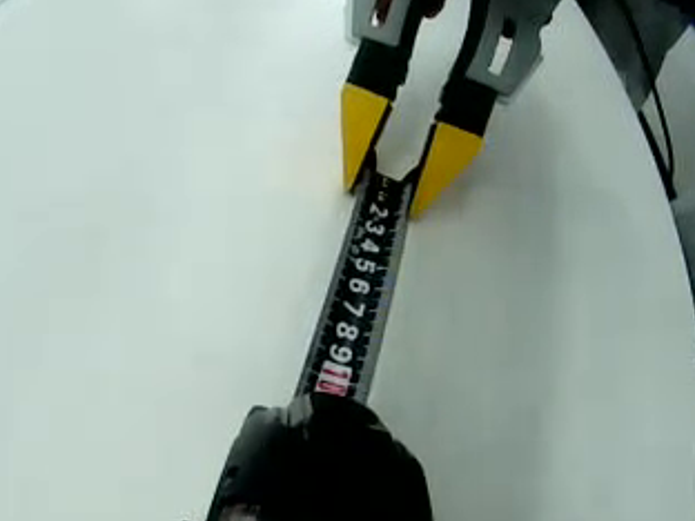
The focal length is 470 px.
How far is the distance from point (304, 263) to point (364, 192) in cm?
4.6

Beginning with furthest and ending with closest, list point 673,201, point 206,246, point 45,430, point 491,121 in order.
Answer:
1. point 673,201
2. point 491,121
3. point 206,246
4. point 45,430

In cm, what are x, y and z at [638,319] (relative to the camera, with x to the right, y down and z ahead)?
(17.0, 2.8, 23.6)

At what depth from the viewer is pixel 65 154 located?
0.203 m

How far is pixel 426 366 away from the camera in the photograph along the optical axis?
186mm

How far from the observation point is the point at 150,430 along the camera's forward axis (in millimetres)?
146

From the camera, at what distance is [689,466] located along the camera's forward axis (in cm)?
19.2

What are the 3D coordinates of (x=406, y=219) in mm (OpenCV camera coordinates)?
(27, -19, 215)

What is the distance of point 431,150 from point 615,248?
148 millimetres

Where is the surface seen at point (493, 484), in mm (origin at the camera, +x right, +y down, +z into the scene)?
(59, 86, 165)

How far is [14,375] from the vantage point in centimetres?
14.2

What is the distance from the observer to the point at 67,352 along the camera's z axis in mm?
152

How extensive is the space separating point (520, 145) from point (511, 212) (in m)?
0.068

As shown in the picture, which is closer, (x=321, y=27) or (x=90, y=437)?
(x=90, y=437)

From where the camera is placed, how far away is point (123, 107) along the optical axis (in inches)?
9.03

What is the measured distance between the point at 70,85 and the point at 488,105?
229 millimetres

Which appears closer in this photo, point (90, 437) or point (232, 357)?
point (90, 437)

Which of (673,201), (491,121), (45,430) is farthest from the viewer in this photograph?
(673,201)

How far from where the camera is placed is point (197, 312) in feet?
0.574

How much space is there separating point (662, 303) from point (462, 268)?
0.495 ft

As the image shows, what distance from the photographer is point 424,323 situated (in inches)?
7.75

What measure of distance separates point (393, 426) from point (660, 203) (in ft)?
0.972
